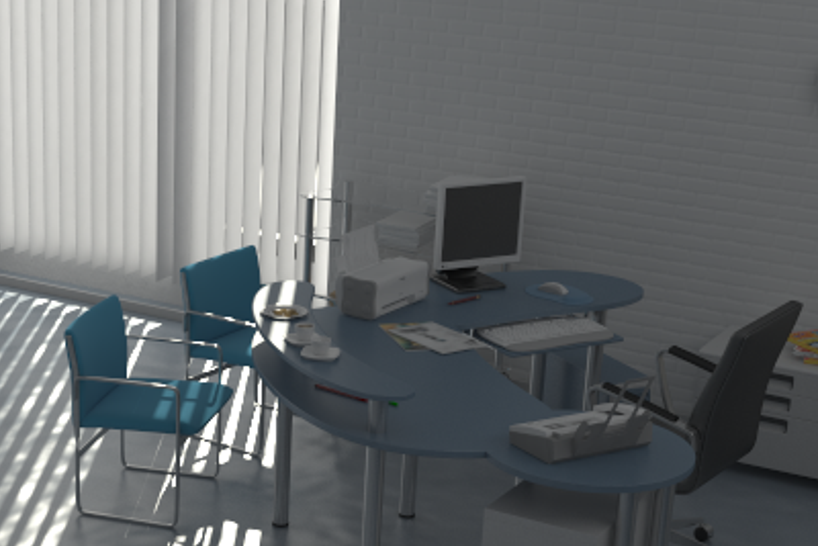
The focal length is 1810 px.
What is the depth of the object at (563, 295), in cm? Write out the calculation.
Edges: (531, 285), (591, 301)
Physical size ≈ 23.2 cm
Size in the image = √((591 − 531)² + (301 − 285)²) = 62 px
Distance = focal length × physical size / size in the image = 1810 × 23.2 / 62 = 677.3 cm
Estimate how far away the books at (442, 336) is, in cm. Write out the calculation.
Edges: (390, 326), (483, 348)
Physical size ≈ 33.2 cm
Size in the image = √((483 − 390)² + (348 − 326)²) = 96 px
Distance = focal length × physical size / size in the image = 1810 × 33.2 / 96 = 626.0 cm
